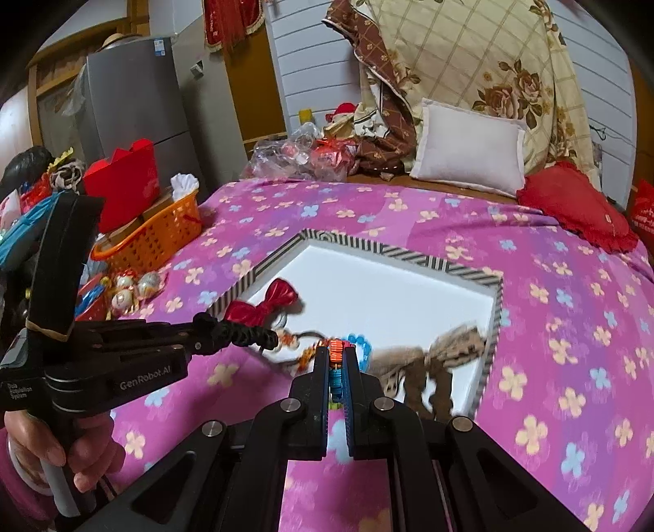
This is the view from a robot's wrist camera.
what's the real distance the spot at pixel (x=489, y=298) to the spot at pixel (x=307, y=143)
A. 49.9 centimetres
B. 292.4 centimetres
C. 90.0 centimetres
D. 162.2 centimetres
C
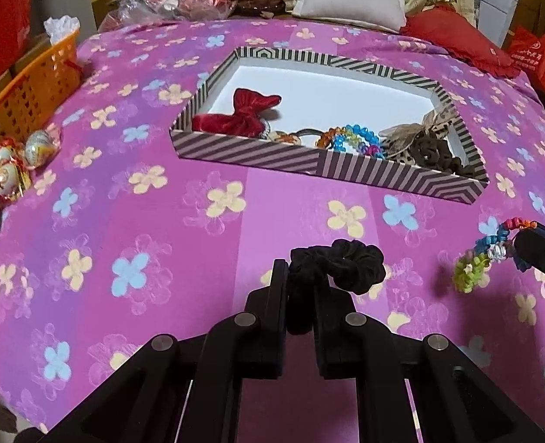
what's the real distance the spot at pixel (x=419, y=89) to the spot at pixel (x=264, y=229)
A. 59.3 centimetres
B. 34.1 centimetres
B
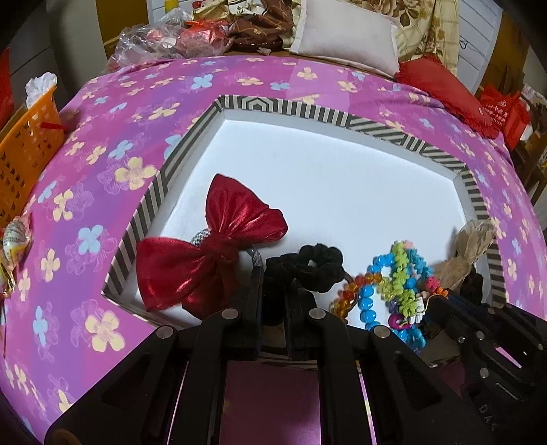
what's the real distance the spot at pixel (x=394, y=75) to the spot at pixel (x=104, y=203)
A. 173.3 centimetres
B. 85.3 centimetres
B
